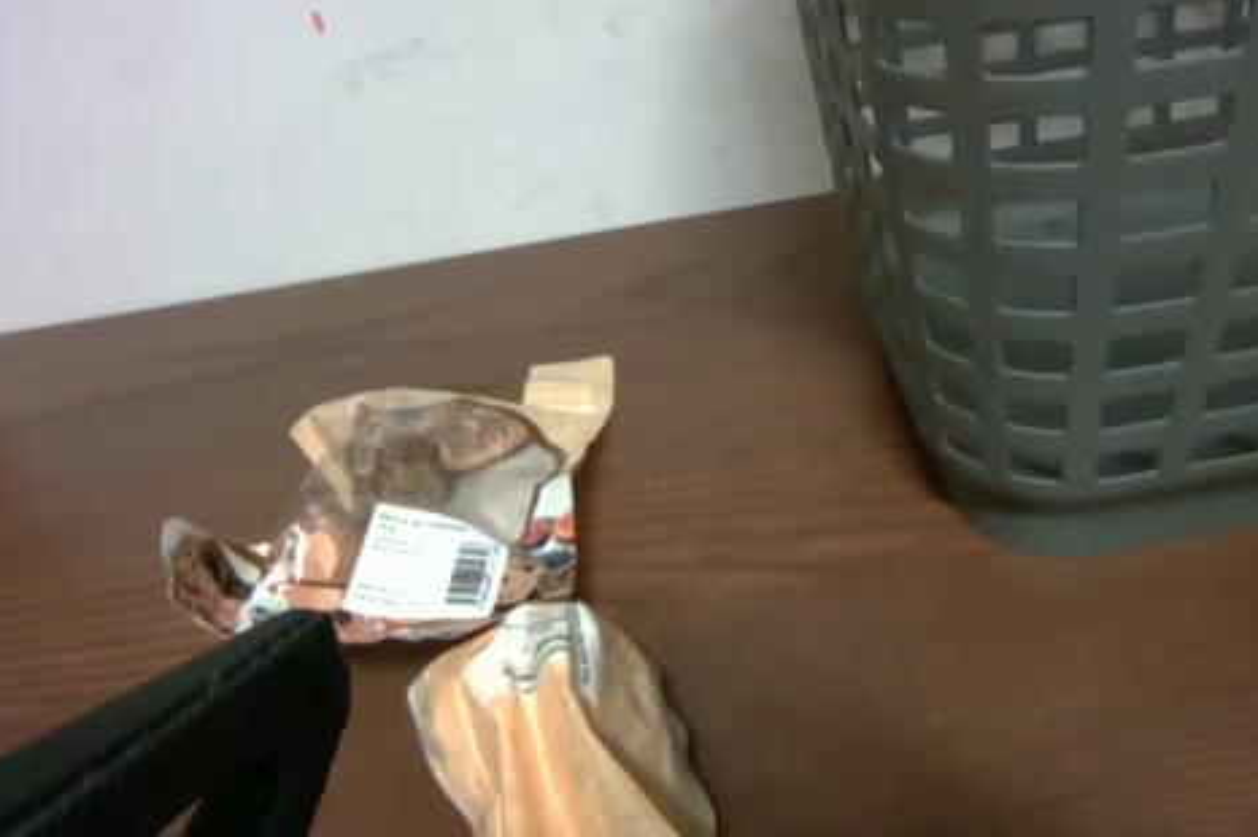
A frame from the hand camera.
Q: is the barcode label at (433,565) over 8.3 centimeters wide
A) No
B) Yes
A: A) No
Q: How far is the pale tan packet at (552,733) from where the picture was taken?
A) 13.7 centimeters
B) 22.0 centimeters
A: B) 22.0 centimeters
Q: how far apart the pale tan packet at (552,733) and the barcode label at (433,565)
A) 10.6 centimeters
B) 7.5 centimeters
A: A) 10.6 centimeters
